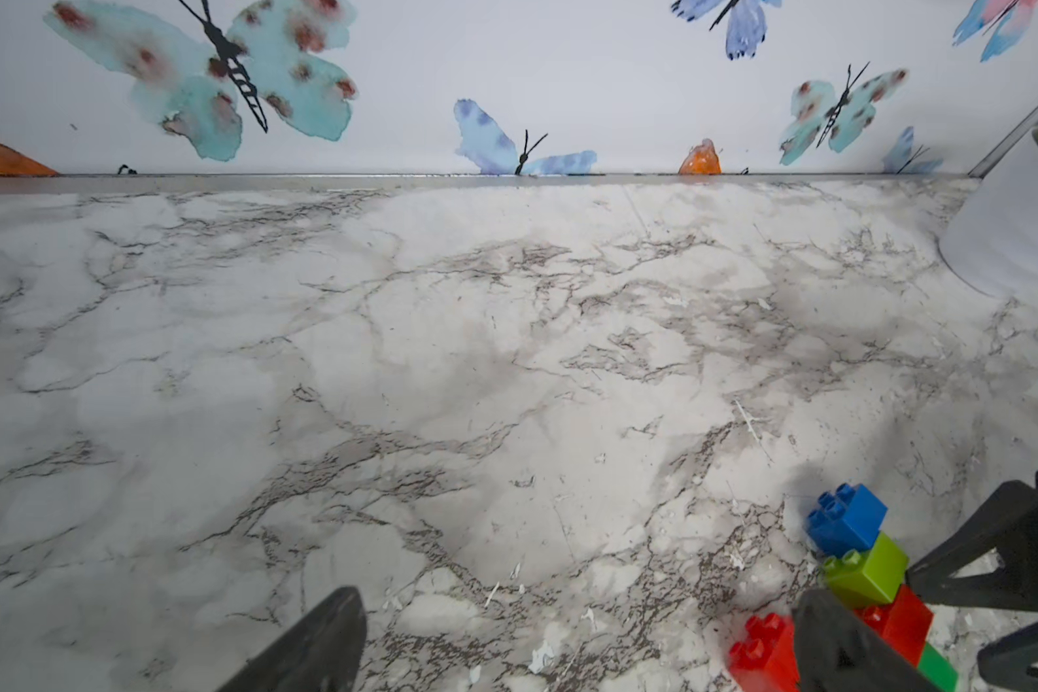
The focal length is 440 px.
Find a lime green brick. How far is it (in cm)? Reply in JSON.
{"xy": [865, 579], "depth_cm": 23.1}
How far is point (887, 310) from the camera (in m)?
0.415
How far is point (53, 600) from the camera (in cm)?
17.8
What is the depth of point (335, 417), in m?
0.242
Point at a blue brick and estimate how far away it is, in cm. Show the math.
Position in the image: (842, 526)
Endpoints: (827, 554), (866, 488)
Size in the image = √((866 − 827)² + (554 − 488)²) = 77 px
True size ≈ 4.3 cm
Distance from the camera = focal length × true size / size in the image = 440 × 4.3 / 77 = 24.6 cm
